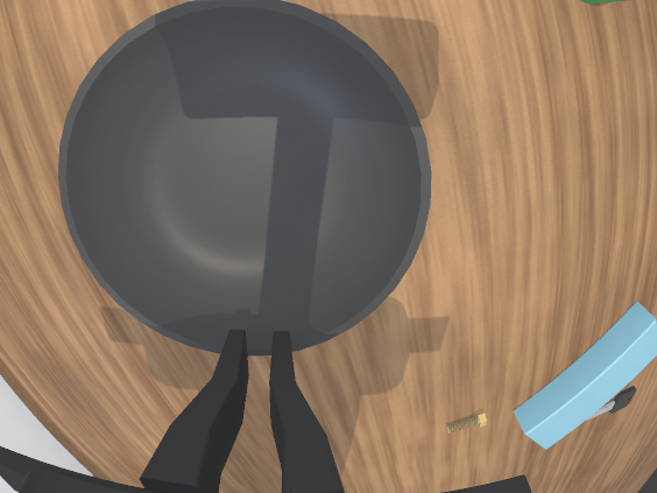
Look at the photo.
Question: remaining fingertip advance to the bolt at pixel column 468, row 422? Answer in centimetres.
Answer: Approx. 2.0 cm.

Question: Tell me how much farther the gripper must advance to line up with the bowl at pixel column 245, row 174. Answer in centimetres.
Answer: Approximately 2.4 cm.

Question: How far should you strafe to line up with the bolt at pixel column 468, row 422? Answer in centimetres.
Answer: 10.5 cm to the right or so.

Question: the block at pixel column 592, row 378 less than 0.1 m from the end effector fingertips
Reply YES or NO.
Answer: NO

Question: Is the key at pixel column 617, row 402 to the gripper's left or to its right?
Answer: The key at pixel column 617, row 402? right.

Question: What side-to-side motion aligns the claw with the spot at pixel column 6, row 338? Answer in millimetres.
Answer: Around 145 mm to the left.

